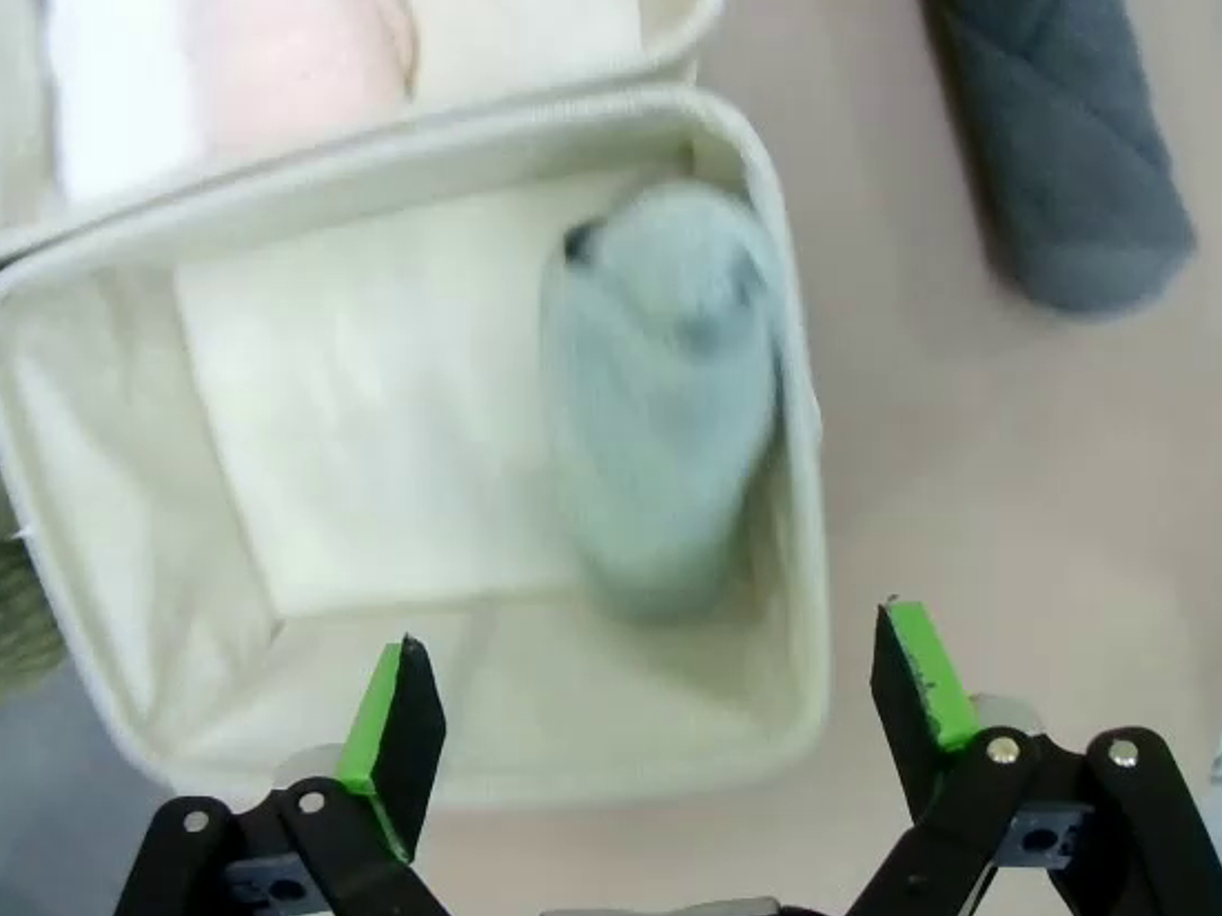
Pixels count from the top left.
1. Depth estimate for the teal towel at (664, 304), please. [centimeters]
20
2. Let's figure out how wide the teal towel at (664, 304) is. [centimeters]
7
